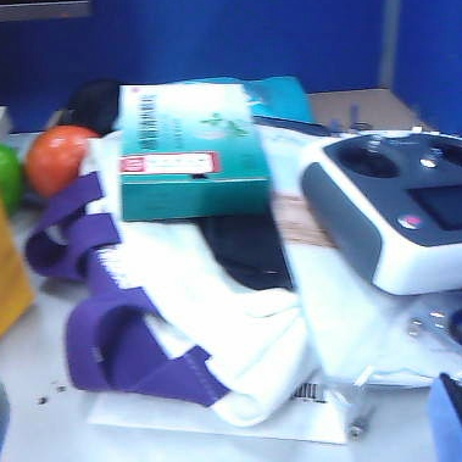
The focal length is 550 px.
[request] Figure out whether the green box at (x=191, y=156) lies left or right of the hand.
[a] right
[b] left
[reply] [b] left
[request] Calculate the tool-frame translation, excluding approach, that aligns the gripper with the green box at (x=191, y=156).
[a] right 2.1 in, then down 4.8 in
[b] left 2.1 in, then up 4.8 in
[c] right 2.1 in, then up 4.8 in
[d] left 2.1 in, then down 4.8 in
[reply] [d] left 2.1 in, then down 4.8 in
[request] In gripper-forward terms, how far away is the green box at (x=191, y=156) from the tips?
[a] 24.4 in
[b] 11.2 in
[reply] [b] 11.2 in
